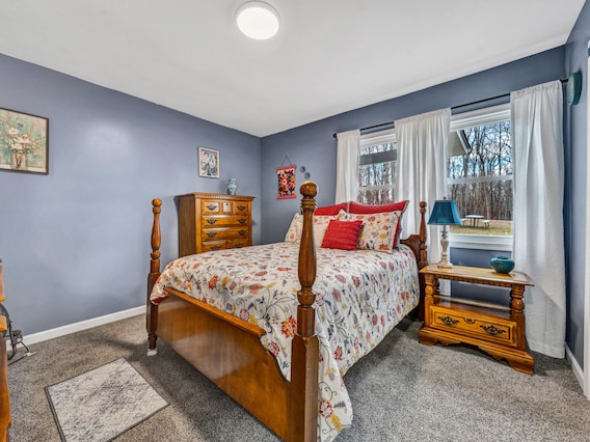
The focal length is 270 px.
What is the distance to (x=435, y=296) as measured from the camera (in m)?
2.30

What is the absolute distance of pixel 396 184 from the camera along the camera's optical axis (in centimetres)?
300

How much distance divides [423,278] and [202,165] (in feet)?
9.96

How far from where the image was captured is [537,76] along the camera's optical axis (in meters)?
2.29

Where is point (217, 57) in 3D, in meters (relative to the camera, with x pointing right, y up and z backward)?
(-0.66, 1.40, -2.26)

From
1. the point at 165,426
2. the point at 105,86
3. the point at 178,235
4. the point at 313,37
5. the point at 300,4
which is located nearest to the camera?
the point at 165,426

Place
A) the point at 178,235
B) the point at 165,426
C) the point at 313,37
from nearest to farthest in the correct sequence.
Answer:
the point at 165,426
the point at 313,37
the point at 178,235

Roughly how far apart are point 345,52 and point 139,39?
1626mm

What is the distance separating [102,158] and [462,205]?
3728 millimetres

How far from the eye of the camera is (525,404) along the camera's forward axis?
1.53 metres

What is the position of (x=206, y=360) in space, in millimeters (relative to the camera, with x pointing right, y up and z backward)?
(-527, -829, -1566)

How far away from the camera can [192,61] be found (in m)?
2.32

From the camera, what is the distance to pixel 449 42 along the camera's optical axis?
6.96ft

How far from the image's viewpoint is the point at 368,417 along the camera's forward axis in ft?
4.70

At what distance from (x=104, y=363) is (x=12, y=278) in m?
1.14

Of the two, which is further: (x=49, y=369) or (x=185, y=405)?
(x=49, y=369)

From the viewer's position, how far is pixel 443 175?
2.67 m

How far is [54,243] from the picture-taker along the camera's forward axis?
240cm

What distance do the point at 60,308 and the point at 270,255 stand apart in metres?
2.09

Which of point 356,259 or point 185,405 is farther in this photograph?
point 356,259

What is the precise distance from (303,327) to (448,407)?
3.64 feet

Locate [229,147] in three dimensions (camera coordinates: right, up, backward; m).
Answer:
(-1.00, 1.10, -3.98)

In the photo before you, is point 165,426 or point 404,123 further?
point 404,123
